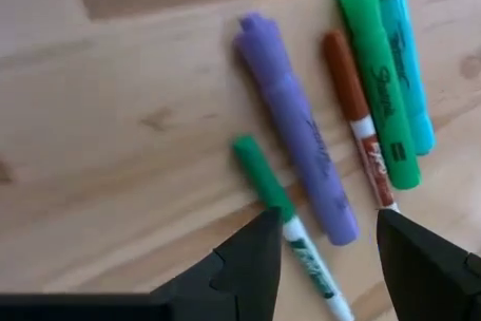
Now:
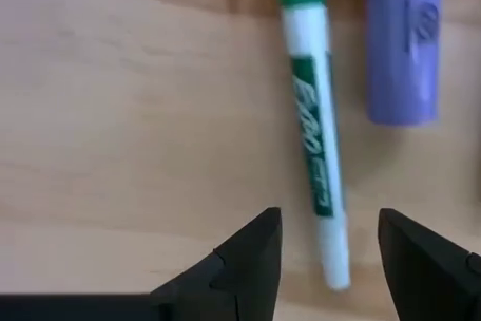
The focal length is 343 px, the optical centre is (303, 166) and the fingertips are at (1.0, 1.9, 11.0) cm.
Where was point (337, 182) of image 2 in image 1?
[330, 279]
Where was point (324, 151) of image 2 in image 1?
[320, 270]
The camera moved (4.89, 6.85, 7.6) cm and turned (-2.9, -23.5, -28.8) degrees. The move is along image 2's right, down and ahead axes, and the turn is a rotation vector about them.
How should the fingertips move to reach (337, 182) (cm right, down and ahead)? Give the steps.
Match in image 1: (330, 279)
Lens distortion: small
Without the rotation = (330, 279) rotated by (2.9, 23.5, 28.8) degrees = (415, 305)
Disparity in y = 305 - 182 = 123 px
Pixels from centre = 305 - 166 = 139 px
Depth = (focal length × move down - pixels from centre × move ahead) / disparity = (343 × 6.85 - 139 × 7.6) / 123 = (2349.55 - 1056.4) / 123 = 1293.15 / 123 = 10.5 cm
Right of the camera = (x - centre x) × depth / focal length = (337 - 303) × 10.5 / 343 = 1.0 cm
Down from the camera = (y - centre y) × depth / focal length = (182 - 166) × 10.5 / 343 = 0.5 cm
Offset = (right, down, depth) - fingertips = (1.0, 0.5, 10.5) - (1.0, 1.9, 11.0) = (0.0, -1.4, -0.5) cm
If I closed now, would that point be between the fingertips? maybe
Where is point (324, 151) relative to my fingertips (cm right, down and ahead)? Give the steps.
Match in image 1: (320, 270)
Lens distortion: small
Without the rotation = (320, 270) rotated by (2.9, 23.5, 28.8) degrees = (410, 290)
Disparity in y = 290 - 151 = 139 px
Pixels from centre = 290 - 166 = 124 px
Depth = (focal length × move down - pixels from centre × move ahead) / disparity = (343 × 6.85 - 124 × 7.6) / 139 = (2349.55 - 942.4) / 139 = 1407.15 / 139 = 10.1 cm
Right of the camera = (x - centre x) × depth / focal length = (324 - 303) × 10.1 / 343 = 0.6 cm
Down from the camera = (y - centre y) × depth / focal length = (151 - 166) × 10.1 / 343 = -0.4 cm
Offset = (right, down, depth) - fingertips = (0.6, -0.4, 10.1) - (1.0, 1.9, 11.0) = (-0.4, -2.3, -0.9) cm
If I closed now, would that point be between the fingertips? no
